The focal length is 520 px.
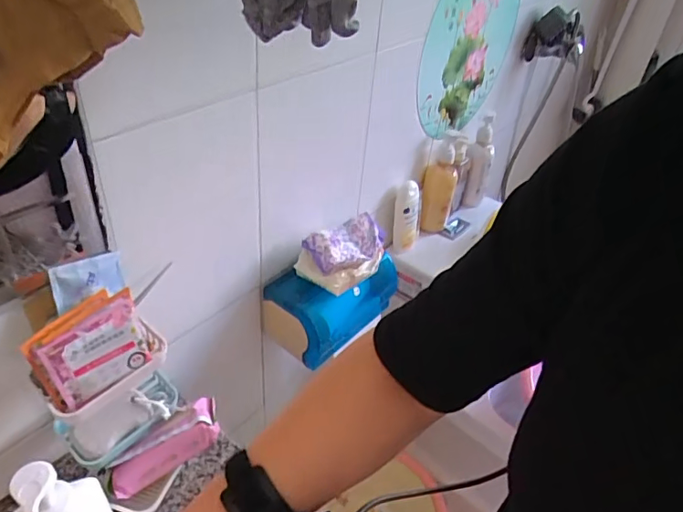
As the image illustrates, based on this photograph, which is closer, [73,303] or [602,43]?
[73,303]

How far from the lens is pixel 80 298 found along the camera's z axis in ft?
1.82

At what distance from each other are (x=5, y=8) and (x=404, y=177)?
970mm

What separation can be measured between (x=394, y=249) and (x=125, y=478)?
2.319 feet

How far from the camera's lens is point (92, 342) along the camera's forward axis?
21.20 inches

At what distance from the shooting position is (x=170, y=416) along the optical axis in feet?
2.13

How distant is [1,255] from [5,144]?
2.071ft

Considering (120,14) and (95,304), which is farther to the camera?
(95,304)

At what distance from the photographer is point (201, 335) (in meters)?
0.87

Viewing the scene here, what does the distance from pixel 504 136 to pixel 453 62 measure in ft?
1.59

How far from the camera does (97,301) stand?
0.56 metres

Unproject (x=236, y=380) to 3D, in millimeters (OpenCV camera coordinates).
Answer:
(-202, 241, 1004)

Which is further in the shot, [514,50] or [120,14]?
[514,50]

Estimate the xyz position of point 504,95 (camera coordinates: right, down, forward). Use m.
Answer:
(0.414, -0.407, 1.318)

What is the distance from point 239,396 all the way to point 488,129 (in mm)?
806

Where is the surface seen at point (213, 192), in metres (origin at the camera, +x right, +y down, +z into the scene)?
(-0.195, -0.096, 0.789)

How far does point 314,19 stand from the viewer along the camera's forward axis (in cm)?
47.1

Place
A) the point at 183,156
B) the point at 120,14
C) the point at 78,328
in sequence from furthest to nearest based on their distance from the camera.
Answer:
the point at 183,156 → the point at 78,328 → the point at 120,14

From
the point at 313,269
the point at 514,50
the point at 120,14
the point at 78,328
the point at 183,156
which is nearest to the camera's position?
the point at 120,14

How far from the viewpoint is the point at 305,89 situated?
0.77m

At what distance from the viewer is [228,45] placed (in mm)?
657

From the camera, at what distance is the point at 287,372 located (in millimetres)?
1049

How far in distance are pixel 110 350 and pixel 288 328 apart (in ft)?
1.15
